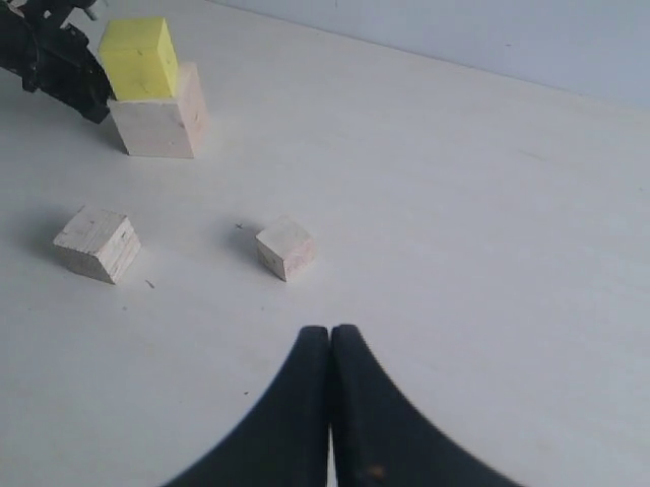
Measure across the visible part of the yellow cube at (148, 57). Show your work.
Actual span ~ 7.3 cm
Edge pixels: (101, 61), (175, 56)
Span in the image = sqrt((175 - 101)**2 + (61 - 56)**2) = 74 px
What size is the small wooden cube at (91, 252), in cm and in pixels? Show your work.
Actual span ~ 7.5 cm
Edge pixels: (76, 273), (120, 214)
Span in the image = sqrt((120 - 76)**2 + (273 - 214)**2) = 74 px
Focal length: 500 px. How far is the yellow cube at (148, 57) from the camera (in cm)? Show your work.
Depth = focal length * actual span / span in the image = 500 * 7.3 / 74 = 49.3 cm
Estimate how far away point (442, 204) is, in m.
0.547
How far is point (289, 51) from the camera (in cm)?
73.6
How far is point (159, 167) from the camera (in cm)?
59.2
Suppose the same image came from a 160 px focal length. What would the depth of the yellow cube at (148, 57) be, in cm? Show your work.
Depth = focal length * actual span / span in the image = 160 * 7.3 / 74 = 15.8 cm
